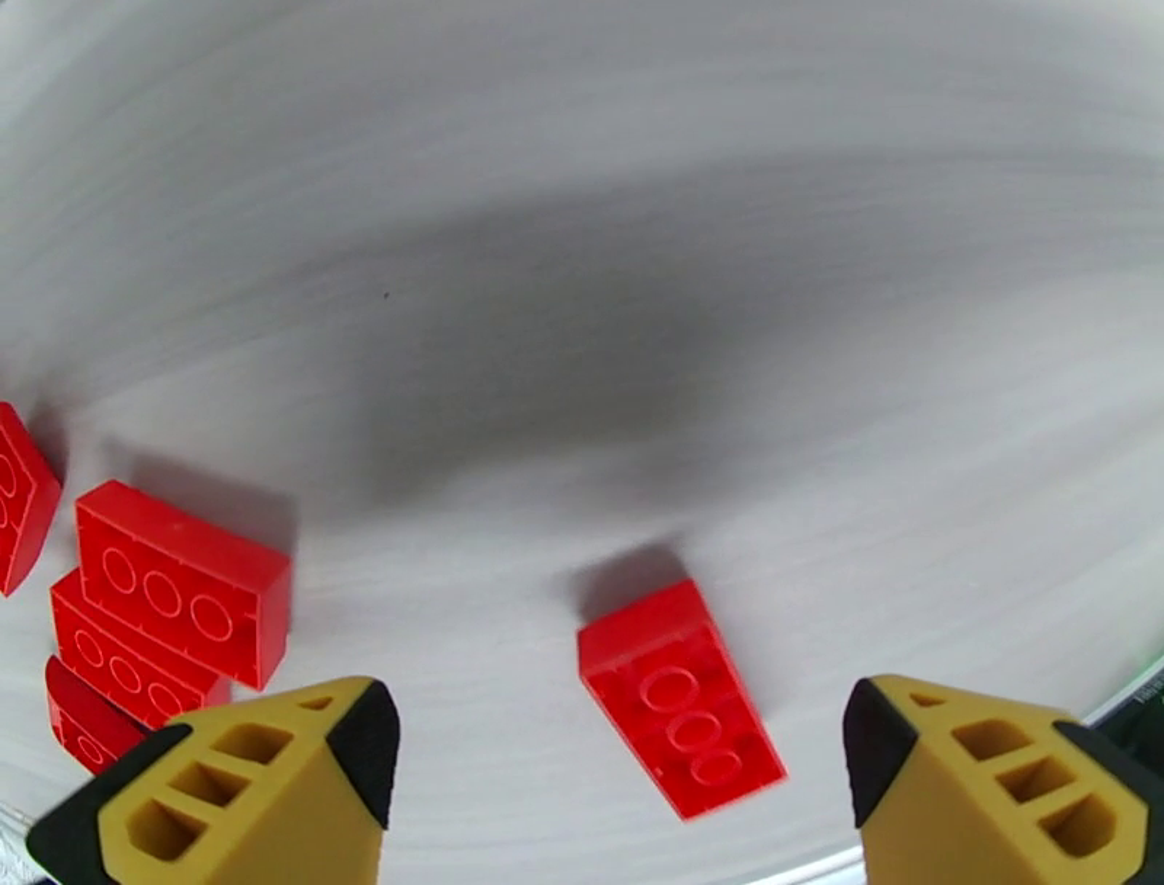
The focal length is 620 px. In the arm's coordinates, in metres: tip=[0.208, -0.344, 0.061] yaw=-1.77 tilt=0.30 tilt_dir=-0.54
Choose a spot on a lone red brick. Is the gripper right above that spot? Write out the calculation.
Lone red brick: pixel (681, 697)
Spot straight below the gripper: (585, 591)
Error right in the picture ≈ 0.019 m
Error up in the picture ≈ -0.017 m
Picture right, in the arm's axes = (cos(yaw), sin(yaw)) = (cos(-1.77), sin(-1.77)) = (-0.198, -0.980)
Picture up, in the arm's axes = (-sin(yaw), cos(yaw)) = (0.980, -0.198)
Move = error right × picture right + error up × picture up = 0.019 × (-0.198, -0.980) + (-0.017) × (0.980, -0.198) = (-0.020, -0.015) m
New position = tip + move = (0.208, -0.344) + (-0.020, -0.015) = (0.188, -0.359) m
Distance to move = √((-0.020)² + (-0.015)²) = 0.025 m
Lined up (within 0.02 m)? 0.025 ≥ 0.02, so no
